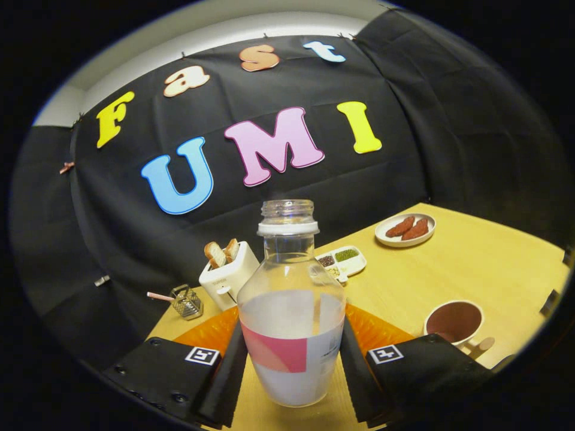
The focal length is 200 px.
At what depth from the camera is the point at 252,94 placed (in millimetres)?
662

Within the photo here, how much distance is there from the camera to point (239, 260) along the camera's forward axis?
423 mm

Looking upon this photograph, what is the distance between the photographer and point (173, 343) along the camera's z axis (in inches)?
2.52

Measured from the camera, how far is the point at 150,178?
625 millimetres

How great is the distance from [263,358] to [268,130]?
780mm

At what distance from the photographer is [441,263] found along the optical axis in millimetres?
363

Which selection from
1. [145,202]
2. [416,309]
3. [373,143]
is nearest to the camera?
[416,309]

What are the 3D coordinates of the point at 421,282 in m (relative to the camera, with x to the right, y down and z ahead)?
(0.299, 0.170, 0.337)

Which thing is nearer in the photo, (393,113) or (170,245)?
(170,245)

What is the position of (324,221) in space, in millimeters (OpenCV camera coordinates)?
(155, 27, 805)

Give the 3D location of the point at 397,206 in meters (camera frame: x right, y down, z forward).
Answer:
(0.565, -0.061, 0.899)

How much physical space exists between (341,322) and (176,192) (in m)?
0.747

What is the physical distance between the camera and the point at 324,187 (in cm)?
78.6

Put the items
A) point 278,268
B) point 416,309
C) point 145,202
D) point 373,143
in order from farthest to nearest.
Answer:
1. point 373,143
2. point 145,202
3. point 416,309
4. point 278,268

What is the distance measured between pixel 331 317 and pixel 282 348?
3.2 centimetres

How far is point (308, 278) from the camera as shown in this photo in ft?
0.307

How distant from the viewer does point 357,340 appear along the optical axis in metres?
0.079

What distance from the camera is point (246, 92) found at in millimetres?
654

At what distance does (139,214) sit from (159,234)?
0.134 m

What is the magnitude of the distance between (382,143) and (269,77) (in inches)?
25.44

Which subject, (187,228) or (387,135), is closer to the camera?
(187,228)

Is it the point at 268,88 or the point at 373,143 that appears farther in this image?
the point at 373,143

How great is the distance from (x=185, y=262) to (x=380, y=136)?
3.615ft
